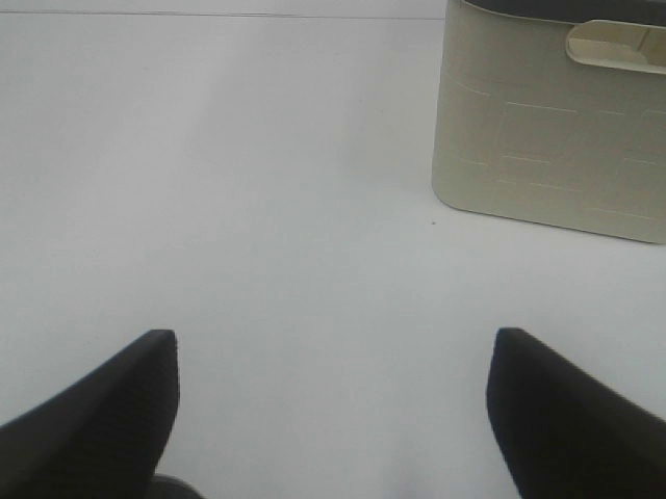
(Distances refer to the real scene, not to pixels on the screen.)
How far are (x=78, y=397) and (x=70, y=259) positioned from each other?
0.389 meters

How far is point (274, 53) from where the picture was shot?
2.061 feet

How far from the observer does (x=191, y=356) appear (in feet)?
1.240

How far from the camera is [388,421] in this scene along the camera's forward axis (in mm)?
347

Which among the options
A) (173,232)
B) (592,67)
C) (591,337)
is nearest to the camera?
(592,67)

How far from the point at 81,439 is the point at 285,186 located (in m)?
0.415

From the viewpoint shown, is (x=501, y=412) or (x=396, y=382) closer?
(x=501, y=412)

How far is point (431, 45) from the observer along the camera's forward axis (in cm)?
63.5

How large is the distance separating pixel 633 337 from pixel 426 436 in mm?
173

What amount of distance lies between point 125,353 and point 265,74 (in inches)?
21.34

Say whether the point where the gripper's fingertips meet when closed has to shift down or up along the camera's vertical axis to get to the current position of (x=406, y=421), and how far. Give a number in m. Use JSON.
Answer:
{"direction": "down", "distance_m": 0.095}

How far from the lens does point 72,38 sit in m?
0.650

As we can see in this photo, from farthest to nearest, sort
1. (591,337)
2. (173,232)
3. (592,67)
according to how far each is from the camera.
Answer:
(173,232) > (591,337) > (592,67)

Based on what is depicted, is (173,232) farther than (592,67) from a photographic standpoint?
Yes

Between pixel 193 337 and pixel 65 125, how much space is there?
30.0cm

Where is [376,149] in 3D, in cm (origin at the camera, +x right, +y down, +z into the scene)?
(4.3, -8.2, 51.7)

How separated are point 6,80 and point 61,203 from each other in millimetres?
228

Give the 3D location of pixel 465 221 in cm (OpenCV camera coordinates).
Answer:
(11.6, -0.8, 45.5)

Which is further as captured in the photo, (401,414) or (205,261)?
(205,261)

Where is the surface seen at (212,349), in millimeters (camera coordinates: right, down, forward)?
(-88, 86, 381)

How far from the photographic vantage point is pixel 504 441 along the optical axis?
0.370 feet

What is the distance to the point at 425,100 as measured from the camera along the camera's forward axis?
0.566 metres

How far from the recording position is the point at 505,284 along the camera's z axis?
0.414 m

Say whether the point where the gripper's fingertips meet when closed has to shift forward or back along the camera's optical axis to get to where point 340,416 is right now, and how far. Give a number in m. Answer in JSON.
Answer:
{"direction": "forward", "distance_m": 0.230}

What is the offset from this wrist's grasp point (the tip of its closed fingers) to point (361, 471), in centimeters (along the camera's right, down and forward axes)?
(1.8, 11.9, 20.8)

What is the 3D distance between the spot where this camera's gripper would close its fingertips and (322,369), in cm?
25.9

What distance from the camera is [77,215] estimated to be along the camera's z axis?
0.464 meters
